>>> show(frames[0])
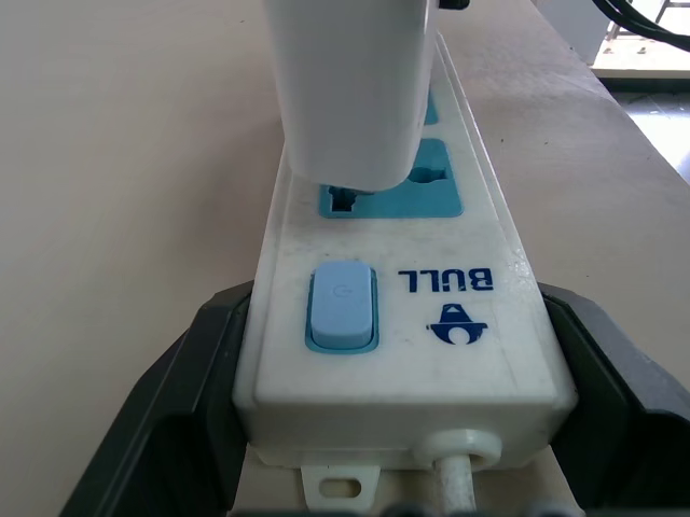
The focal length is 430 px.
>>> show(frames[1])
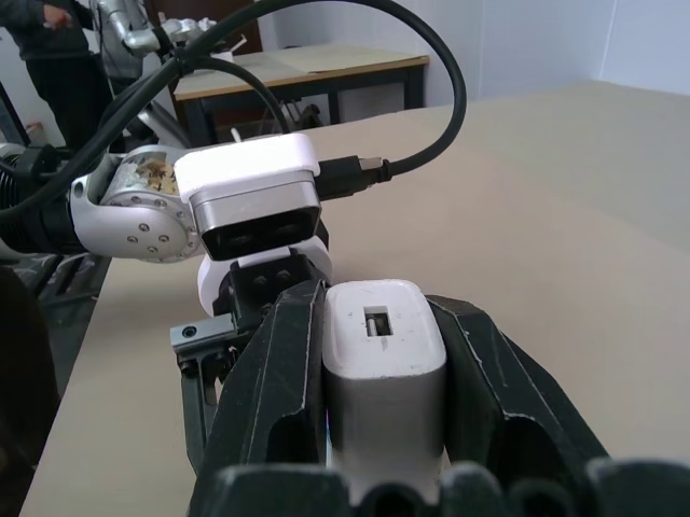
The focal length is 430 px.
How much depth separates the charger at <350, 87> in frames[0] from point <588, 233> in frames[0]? 2.9 inches
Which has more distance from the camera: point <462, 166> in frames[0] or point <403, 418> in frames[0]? point <462, 166> in frames[0]
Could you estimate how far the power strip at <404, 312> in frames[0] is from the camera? 3.2 inches
